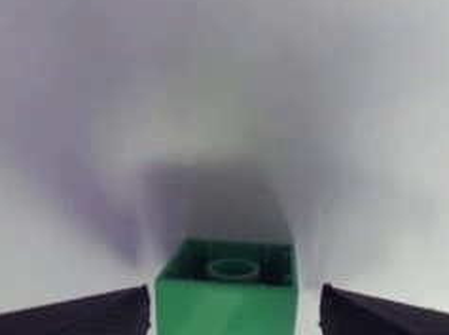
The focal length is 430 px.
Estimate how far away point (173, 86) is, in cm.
11.5
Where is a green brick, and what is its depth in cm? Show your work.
Position in the image: (226, 298)
Edge pixels: (153, 301), (295, 305)
Size in pixels = √((295 − 153)² + (305 − 301)²) = 142 px
Real size ≈ 3.1 cm
Distance = focal length × real size / size in pixels = 430 × 3.1 / 142 = 9.4 cm
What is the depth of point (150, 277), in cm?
12.6
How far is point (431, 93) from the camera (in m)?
0.108
